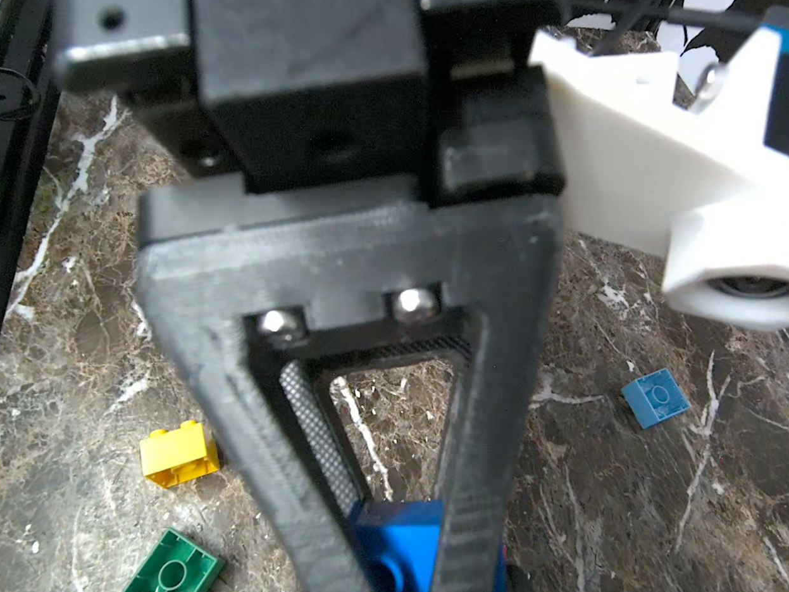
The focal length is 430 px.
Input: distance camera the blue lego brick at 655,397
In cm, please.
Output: About 31.5 centimeters.
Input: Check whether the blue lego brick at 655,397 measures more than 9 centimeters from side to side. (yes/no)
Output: No.
